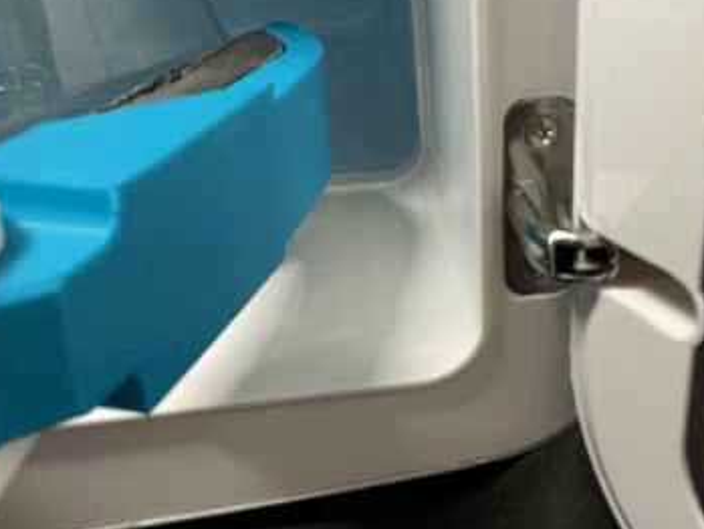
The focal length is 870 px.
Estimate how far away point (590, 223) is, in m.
0.129
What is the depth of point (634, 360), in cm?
12.7
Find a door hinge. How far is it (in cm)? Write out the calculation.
Location: (555, 251)
Endpoints: (538, 97), (564, 283)
Apparent size = √((564 − 538)² + (283 − 97)²) = 188 px
True size ≈ 2.9 cm
Depth = focal length × true size / apparent size = 870 × 2.9 / 188 = 13.4 cm
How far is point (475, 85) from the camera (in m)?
0.135
